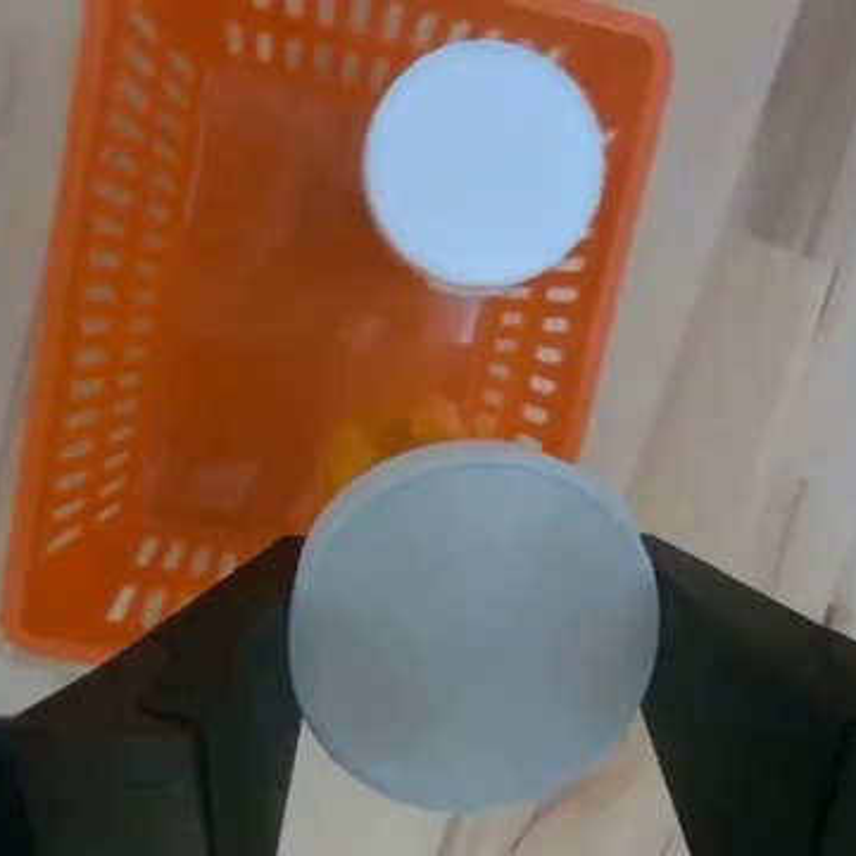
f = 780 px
Prompt: Gripper-frame vertical error to the white cap seen at (488, 146)?
Response: Should be 5.5 cm up.

Prompt: what's the forward distance to the orange basket seen at (243, 329) from the fingertips along the approach axis
Response: The orange basket seen at (243, 329): 11.0 cm.

Prompt: need to line the fingers up with the orange basket seen at (243, 329), which way, left or right?
Response: For the orange basket seen at (243, 329), it's left.

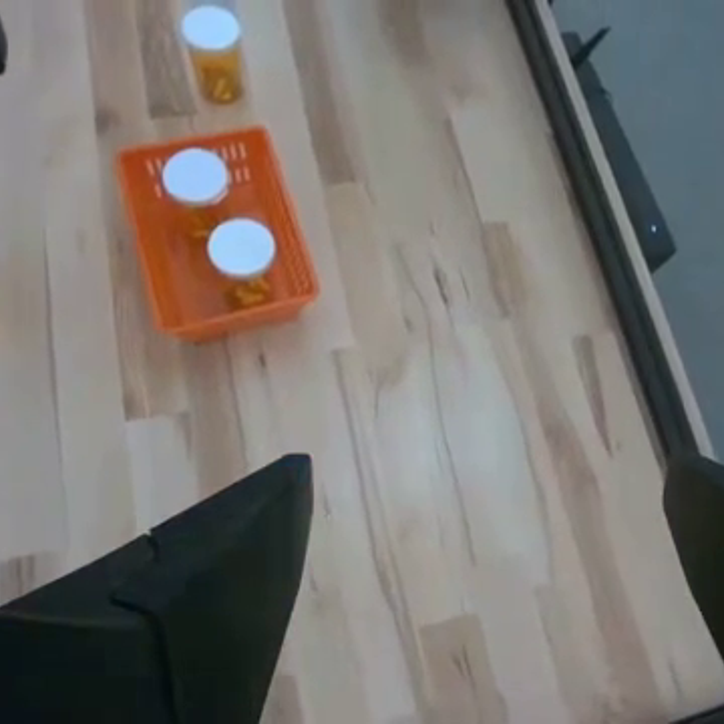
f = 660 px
Prompt: what's the forward distance to the orange basket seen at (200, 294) from the fingertips along the approach axis
Response: The orange basket: 39.8 cm.

Prompt: need to line the fingers up with the orange basket, which way, left or right?
Response: For the orange basket, it's left.

